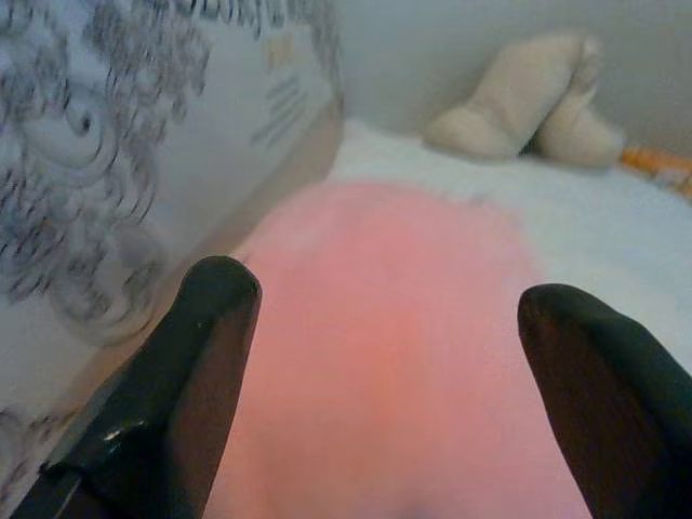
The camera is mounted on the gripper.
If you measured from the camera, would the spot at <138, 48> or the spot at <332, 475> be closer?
the spot at <332, 475>
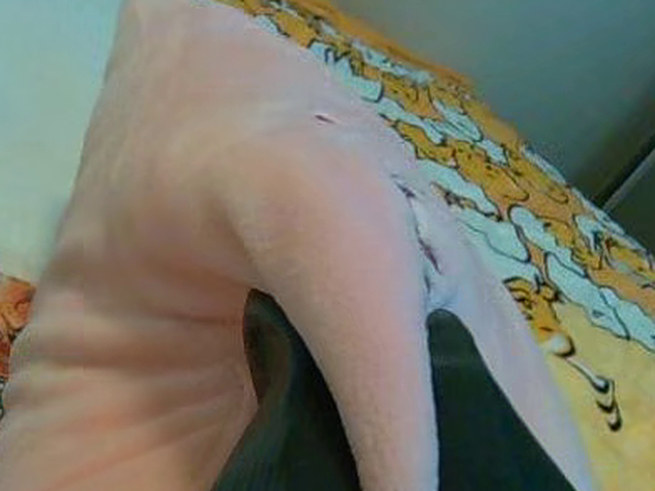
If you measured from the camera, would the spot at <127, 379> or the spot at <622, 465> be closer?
the spot at <127, 379>
